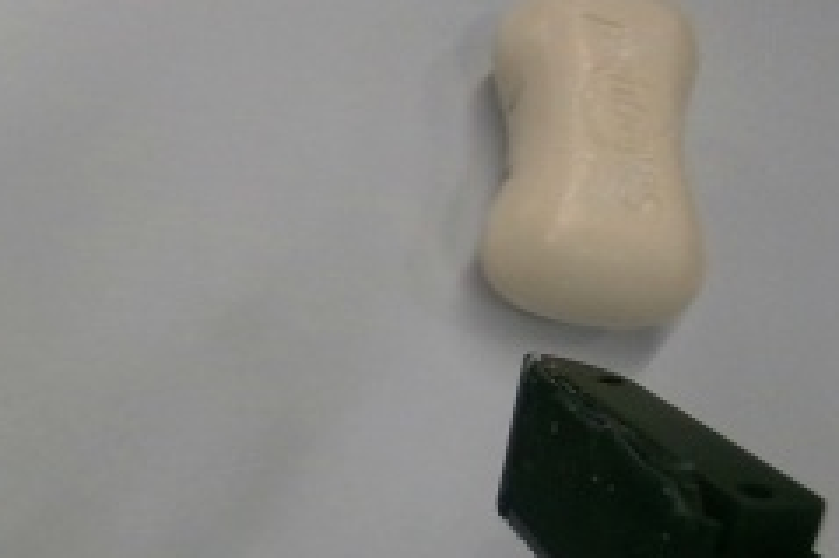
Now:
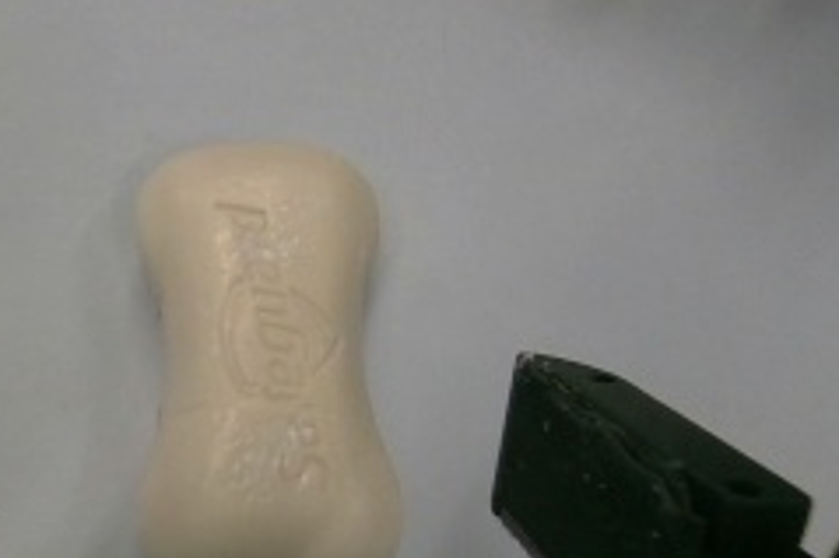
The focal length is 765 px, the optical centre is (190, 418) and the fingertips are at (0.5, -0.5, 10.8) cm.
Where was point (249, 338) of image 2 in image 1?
[604, 108]
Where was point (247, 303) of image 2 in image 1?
[604, 84]
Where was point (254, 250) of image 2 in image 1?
[612, 49]
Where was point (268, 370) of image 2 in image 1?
[618, 131]
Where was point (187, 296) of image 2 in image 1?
[555, 77]
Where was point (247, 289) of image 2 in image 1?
[605, 75]
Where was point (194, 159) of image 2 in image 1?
out of view
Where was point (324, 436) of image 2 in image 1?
[661, 183]
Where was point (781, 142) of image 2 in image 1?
out of view
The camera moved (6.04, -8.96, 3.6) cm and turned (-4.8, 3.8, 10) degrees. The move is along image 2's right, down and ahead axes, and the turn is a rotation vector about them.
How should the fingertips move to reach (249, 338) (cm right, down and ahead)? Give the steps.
In image 1: (604, 108)
Lens distortion: small
Corrected for the turn = (604, 108) rotated by (4.8, -3.8, -10) degrees = (491, -23)
Parallax in y = -23 - 338 = -361 px
Pixels from centre = -23 - 418 = -441 px
Depth = (focal length * move down - pixels from centre * move ahead) / parallax = (765 * (-8.96) - (-441) * 3.6) / (-361) = (-6854.4 - (-1587.6)) / (-361) = -5266.8 / (-361) = 14.6 cm
Right of the camera = (x - centre x) * depth / focal length = (249 - 190) * 14.6 / 765 = 1.1 cm
Down from the camera = (y - centre y) * depth / focal length = (338 - 418) * 14.6 / 765 = -1.5 cm
Offset = (right, down, depth) - fingertips = (1.1, -1.5, 14.6) - (0.5, -0.5, 10.8) = (0.6, -1.0, 3.8) cm
Would the fingertips close on that exact spot? no
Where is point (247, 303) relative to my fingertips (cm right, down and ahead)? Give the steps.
In image 1: (604, 84)
Lens distortion: small
Corrected for the turn = (604, 84) rotated by (4.8, -3.8, -10) degrees = (488, -48)
Parallax in y = -48 - 303 = -351 px
Pixels from centre = -48 - 418 = -466 px
Depth = (focal length * move down - pixels from centre * move ahead) / parallax = (765 * (-8.96) - (-466) * 3.6) / (-351) = (-6854.4 - (-1677.6)) / (-351) = -5176.8 / (-351) = 14.7 cm
Right of the camera = (x - centre x) * depth / focal length = (247 - 190) * 14.7 / 765 = 1.1 cm
Down from the camera = (y - centre y) * depth / focal length = (303 - 418) * 14.7 / 765 = -2.2 cm
Offset = (right, down, depth) - fingertips = (1.1, -2.2, 14.7) - (0.5, -0.5, 10.8) = (0.6, -1.7, 3.9) cm
Would the fingertips close on that exact spot? no
